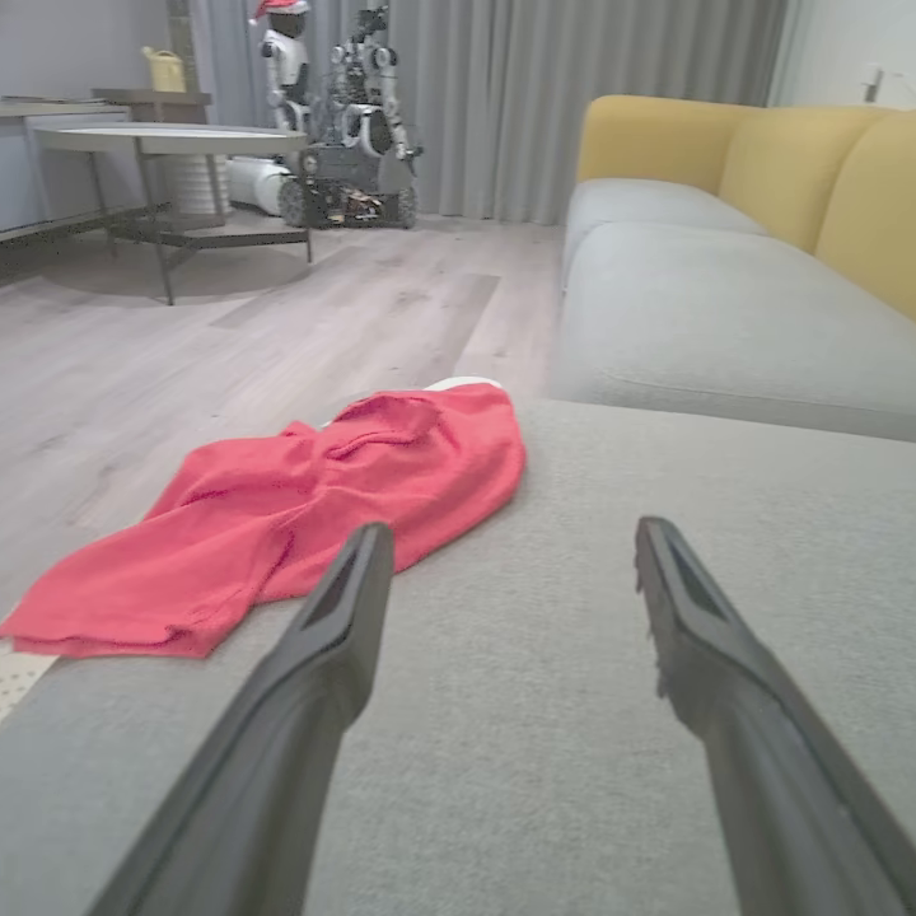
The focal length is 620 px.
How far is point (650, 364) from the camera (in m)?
0.726
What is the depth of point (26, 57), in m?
2.131
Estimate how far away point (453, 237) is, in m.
3.133
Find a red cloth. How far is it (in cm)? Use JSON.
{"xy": [411, 466], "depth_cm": 35.1}
